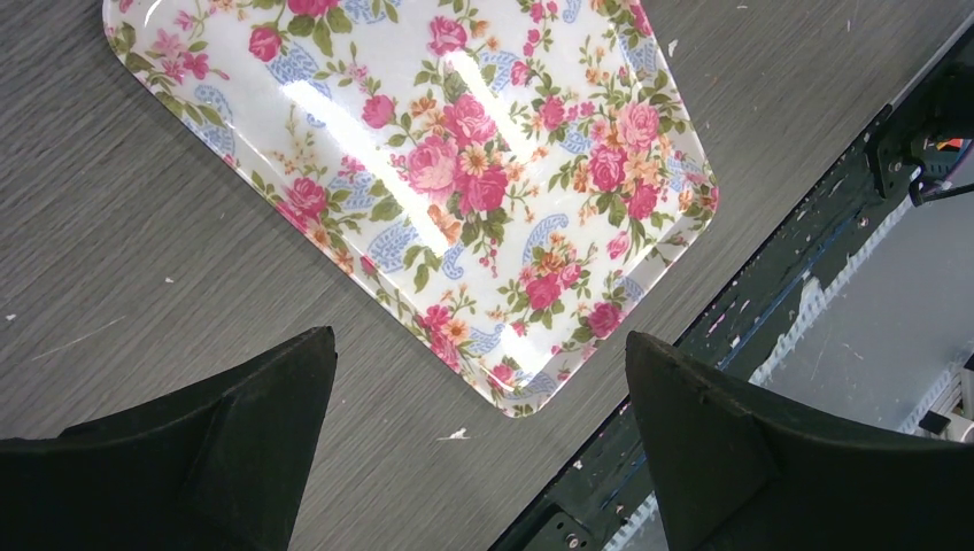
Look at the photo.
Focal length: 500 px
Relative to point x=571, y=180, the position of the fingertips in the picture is lower.
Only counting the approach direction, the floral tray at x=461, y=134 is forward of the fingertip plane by 13.8 cm.
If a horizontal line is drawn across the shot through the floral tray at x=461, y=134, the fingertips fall below it.
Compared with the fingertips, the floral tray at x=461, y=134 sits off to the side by 1.1 cm left.
